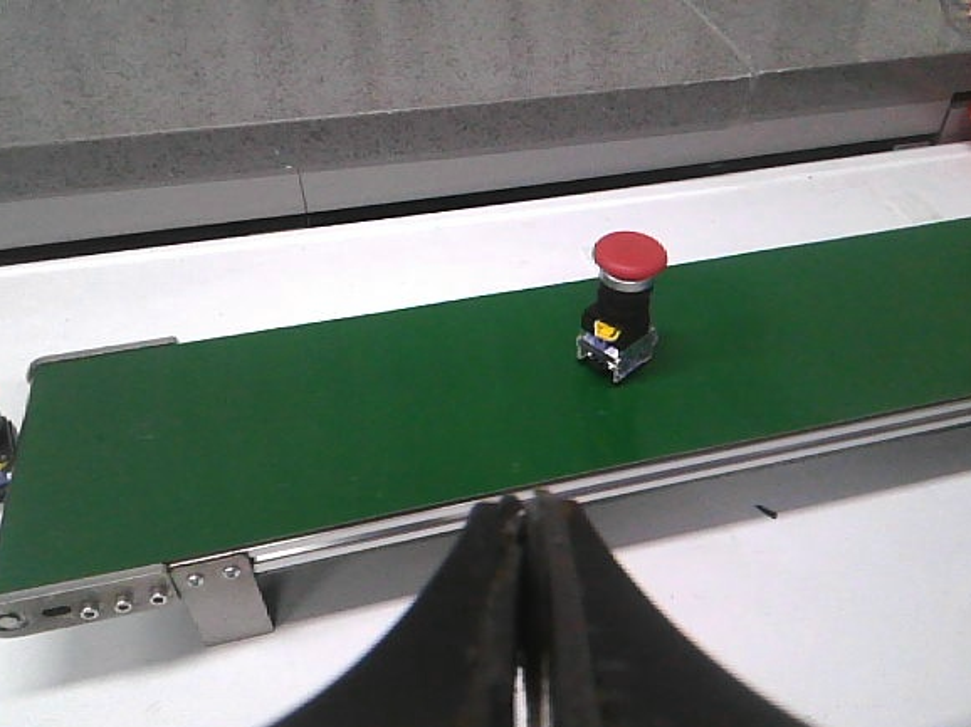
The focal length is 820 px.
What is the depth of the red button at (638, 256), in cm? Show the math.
Real span ≈ 3.6 cm
Edges: (593, 256), (666, 256)
Apparent span = 666 - 593 = 73 px
Distance = focal length * real span / apparent span = 820 * 3.6 / 73 = 40.4 cm
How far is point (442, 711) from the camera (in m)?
0.07
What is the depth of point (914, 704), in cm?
39.8
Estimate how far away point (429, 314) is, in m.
0.49
